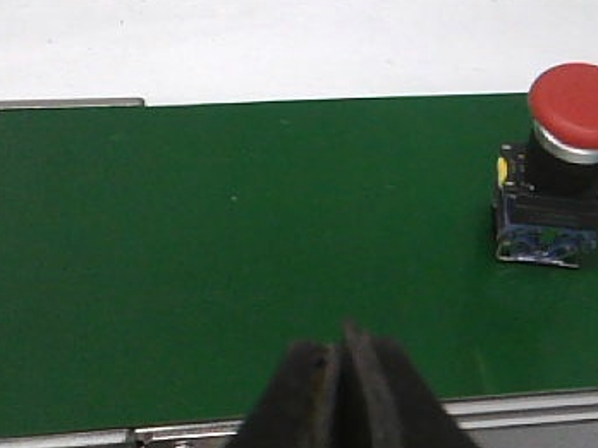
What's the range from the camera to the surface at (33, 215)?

~0.331 meters

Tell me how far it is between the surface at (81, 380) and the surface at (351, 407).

~0.197 meters

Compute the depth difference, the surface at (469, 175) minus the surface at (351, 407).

~0.241 meters

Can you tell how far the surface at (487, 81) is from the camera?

~0.489 meters

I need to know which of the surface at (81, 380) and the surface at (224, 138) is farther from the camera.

the surface at (224, 138)

